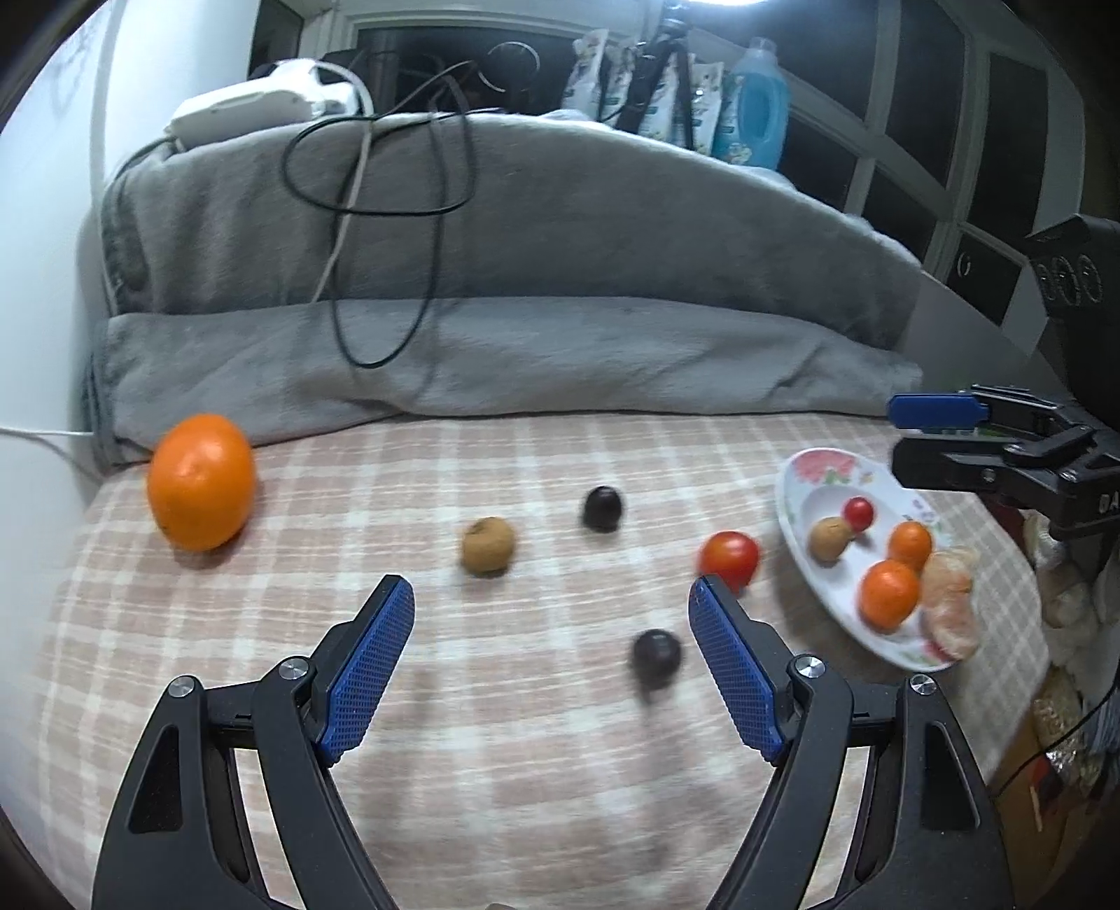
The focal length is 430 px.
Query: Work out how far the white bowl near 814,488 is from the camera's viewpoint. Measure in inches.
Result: 9.8 in.
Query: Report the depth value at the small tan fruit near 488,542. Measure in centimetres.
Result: 18.9 cm.
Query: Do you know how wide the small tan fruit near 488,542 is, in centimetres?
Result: 2.4 cm.
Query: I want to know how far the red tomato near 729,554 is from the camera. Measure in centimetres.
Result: 19.6 cm.
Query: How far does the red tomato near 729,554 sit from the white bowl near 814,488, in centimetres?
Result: 10.7 cm.
